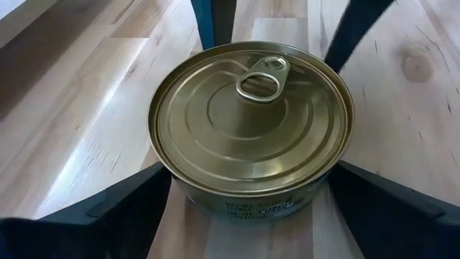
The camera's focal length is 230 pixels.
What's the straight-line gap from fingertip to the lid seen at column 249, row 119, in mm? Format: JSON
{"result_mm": 29}
